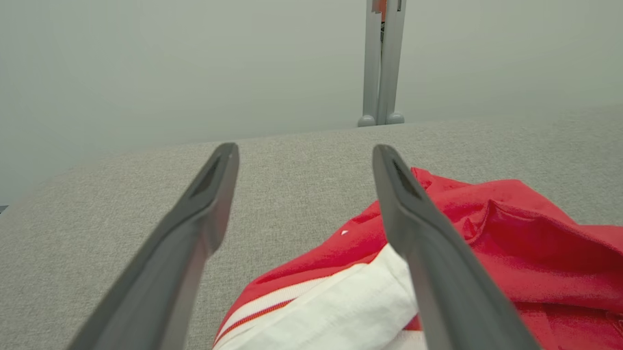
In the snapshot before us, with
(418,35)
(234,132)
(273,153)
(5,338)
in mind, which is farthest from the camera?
(234,132)

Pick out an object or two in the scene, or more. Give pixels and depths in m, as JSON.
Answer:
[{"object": "garment", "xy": [542, 258], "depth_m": 0.220}]

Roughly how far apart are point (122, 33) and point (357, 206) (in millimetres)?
584

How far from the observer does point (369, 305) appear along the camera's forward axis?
0.195 metres

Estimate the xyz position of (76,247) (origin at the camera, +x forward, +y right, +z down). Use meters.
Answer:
(0.295, -0.211, 0.065)

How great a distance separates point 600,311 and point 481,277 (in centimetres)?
21.1

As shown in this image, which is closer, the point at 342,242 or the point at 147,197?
the point at 342,242

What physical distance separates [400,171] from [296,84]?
63.8 cm

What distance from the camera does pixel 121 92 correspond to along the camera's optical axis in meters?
0.670

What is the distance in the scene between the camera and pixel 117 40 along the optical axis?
0.608m

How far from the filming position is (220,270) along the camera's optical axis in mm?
264

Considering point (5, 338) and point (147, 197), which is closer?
point (5, 338)

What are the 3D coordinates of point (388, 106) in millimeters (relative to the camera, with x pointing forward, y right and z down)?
(761, 177, -157)

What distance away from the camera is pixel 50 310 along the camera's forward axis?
0.805 ft

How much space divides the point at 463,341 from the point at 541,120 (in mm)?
494

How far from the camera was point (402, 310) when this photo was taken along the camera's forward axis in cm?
19.7

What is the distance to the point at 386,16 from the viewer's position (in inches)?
25.28

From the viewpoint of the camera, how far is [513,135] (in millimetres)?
419
